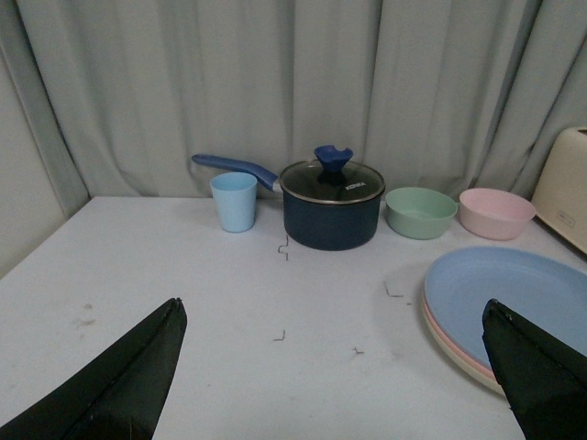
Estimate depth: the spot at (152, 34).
Approximately 0.534m

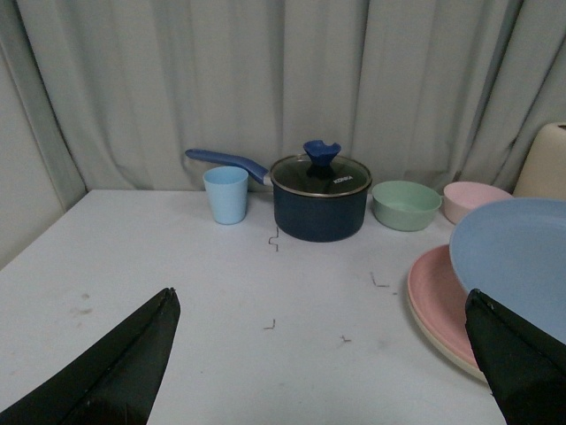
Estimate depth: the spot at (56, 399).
Approximately 0.061m

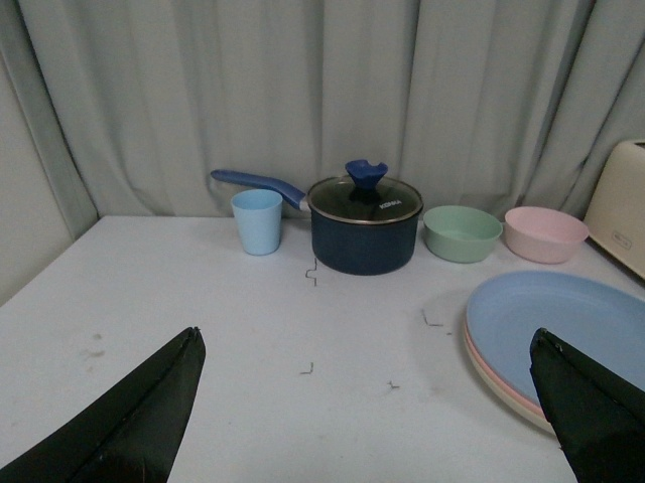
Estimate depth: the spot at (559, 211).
Approximately 0.644m

